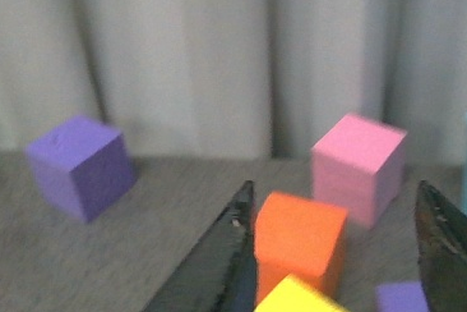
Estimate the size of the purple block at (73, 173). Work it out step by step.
True span ≈ 8.6 cm
Endpoints: (40, 190), (124, 148)
Span in pixels = sqrt((124 - 40)^2 + (190 - 148)^2) = 94 px
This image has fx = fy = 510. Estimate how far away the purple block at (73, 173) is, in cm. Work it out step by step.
Distance from the camera = focal length * true span / span in pixels = 510 * 8.6 / 94 = 46.7 cm
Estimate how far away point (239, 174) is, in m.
0.502
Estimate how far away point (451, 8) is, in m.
0.462
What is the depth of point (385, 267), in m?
0.397
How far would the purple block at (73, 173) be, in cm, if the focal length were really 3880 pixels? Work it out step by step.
Distance from the camera = focal length * true span / span in pixels = 3880 * 8.6 / 94 = 355.0 cm
